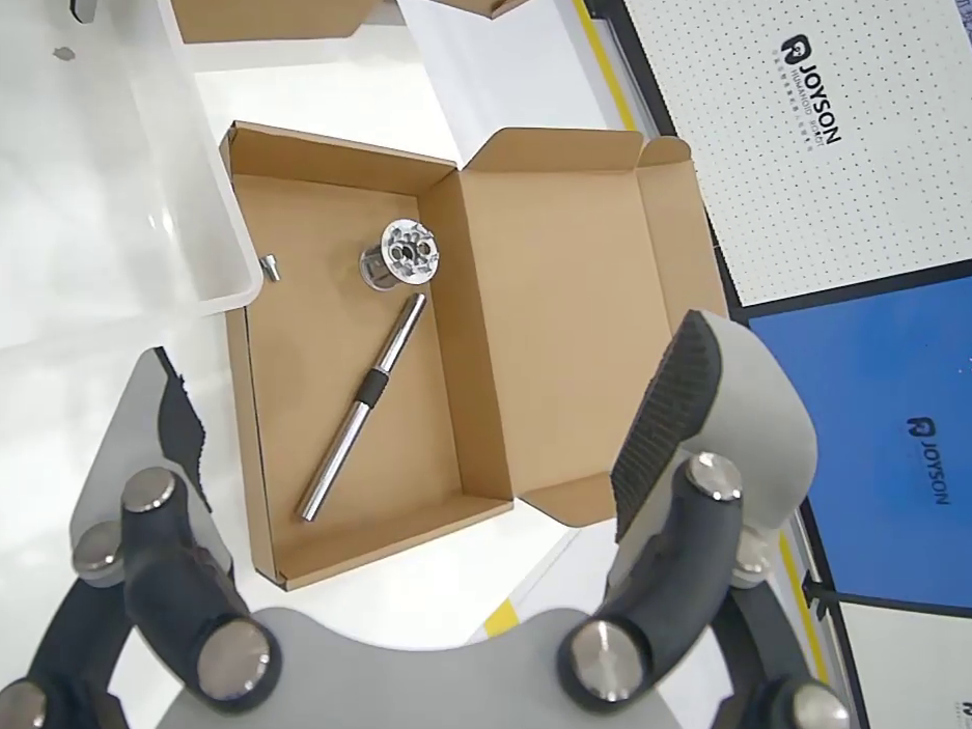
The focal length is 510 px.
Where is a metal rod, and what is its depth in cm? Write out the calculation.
Position in the image: (372, 386)
Edge pixels: (302, 518), (422, 293)
Size in the image = sqrt((422 - 302)^2 + (518 - 293)^2) = 255 px
Physical size ≈ 21.1 cm
Depth = focal length * physical size / size in the image = 510 * 21.1 / 255 = 42.2 cm
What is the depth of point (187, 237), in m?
0.362
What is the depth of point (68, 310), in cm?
32.3
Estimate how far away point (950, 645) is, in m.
1.751
